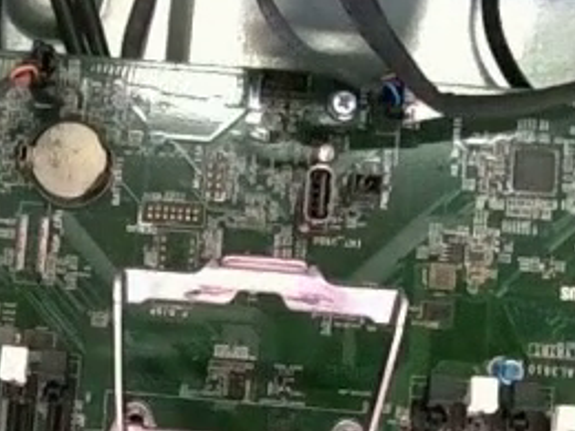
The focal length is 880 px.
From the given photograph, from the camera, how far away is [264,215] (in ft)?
0.77

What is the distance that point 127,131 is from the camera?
236mm

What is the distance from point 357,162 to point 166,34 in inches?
2.65

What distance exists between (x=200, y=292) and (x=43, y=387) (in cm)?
5.9

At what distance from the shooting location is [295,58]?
0.843ft

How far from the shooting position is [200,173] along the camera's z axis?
235 mm

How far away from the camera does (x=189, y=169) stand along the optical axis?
9.26 inches

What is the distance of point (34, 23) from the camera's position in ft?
0.83

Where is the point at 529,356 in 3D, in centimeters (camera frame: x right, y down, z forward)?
(6.3, 3.7, 23.5)

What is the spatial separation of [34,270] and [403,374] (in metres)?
0.10

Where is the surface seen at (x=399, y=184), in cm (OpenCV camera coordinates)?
(2.9, -0.8, 24.0)

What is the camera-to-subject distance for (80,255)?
0.750 ft

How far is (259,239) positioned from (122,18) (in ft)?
0.26

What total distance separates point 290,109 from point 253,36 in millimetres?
30

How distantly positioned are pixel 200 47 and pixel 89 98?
38 millimetres

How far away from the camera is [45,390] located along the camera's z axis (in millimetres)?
210

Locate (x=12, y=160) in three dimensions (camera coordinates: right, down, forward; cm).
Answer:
(-7.4, -1.5, 23.1)

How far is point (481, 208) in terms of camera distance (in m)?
0.24
